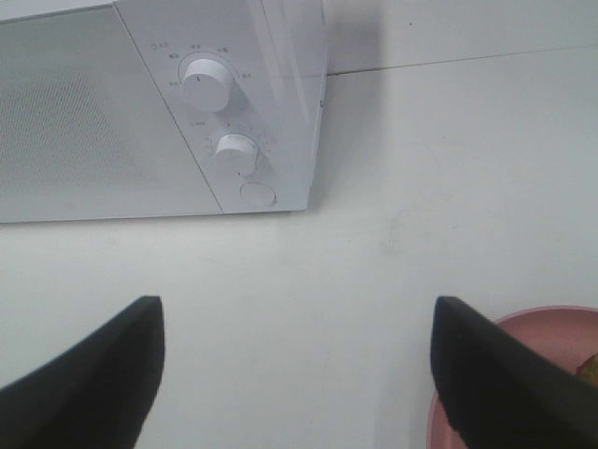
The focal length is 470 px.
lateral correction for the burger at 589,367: right
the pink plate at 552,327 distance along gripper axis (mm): 196
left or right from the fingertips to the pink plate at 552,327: right
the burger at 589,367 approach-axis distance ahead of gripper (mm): 138
